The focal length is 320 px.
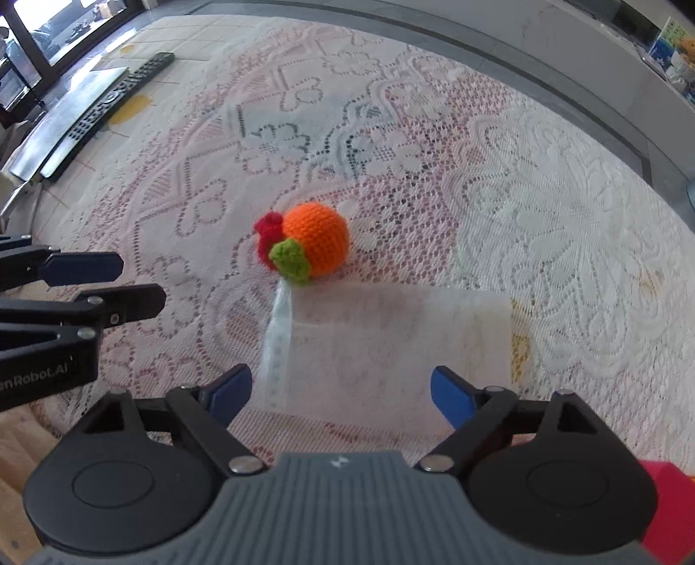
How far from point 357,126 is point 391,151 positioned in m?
0.038

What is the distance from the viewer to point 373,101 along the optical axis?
0.809ft

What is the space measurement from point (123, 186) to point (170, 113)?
0.093 m

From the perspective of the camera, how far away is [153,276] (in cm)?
20.1

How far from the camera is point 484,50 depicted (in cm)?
90.7

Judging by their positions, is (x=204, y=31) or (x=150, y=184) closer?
(x=150, y=184)

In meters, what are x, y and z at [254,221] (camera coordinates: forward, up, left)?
(0.213, 0.051, 0.062)

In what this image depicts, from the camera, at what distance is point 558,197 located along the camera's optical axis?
0.217m

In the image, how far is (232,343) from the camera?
0.187m

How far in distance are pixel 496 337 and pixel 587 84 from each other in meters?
1.430

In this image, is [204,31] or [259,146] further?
[204,31]

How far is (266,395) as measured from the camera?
17.8cm

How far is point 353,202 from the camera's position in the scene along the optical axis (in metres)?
0.215

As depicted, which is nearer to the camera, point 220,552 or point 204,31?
point 220,552

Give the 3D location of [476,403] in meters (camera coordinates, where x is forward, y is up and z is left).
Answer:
(0.099, -0.036, -0.044)

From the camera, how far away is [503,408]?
0.079 metres

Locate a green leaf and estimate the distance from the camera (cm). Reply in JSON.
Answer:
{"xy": [291, 259], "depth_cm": 16.4}

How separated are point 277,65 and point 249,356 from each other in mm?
284
